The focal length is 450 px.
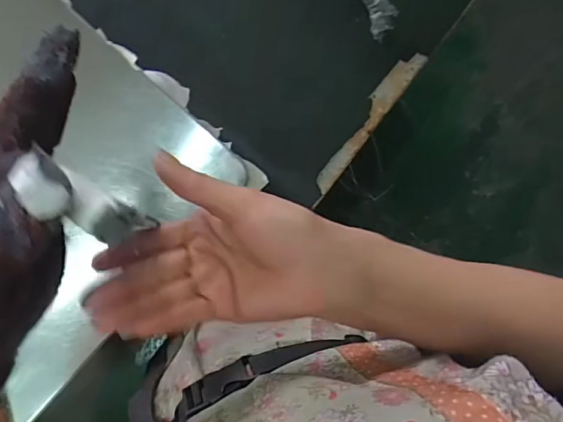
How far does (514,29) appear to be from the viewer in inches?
60.32

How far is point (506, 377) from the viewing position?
0.218m

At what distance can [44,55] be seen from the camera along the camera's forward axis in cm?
22.3

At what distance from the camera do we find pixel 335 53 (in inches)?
29.41

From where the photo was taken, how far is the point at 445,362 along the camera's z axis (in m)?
0.282

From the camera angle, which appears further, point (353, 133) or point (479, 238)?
point (479, 238)

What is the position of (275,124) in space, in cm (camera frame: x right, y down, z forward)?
(-1.0, -13.9, 73.1)

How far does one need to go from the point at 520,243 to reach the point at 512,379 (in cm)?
125.0

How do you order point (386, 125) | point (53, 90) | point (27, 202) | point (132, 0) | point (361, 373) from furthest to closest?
point (386, 125) > point (132, 0) > point (361, 373) > point (53, 90) > point (27, 202)

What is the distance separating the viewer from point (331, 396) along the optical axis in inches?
9.35

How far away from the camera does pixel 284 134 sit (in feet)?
2.388

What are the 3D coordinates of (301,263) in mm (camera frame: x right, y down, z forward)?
(12, 31, 266)

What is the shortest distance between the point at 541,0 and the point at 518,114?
456 millimetres

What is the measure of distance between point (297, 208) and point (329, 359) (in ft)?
0.389

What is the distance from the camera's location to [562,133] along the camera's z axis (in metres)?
1.370

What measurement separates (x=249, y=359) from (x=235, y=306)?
8.9 centimetres

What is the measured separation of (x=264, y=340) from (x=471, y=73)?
3.818ft

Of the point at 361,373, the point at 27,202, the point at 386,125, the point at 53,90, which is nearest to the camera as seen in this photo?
the point at 27,202

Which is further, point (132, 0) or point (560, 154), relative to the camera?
point (560, 154)

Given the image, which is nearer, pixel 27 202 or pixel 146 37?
pixel 27 202

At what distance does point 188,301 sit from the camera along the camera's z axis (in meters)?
0.277

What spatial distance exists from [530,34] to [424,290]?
60.75 inches

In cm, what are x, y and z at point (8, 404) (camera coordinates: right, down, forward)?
(-24.7, 17.5, 41.1)
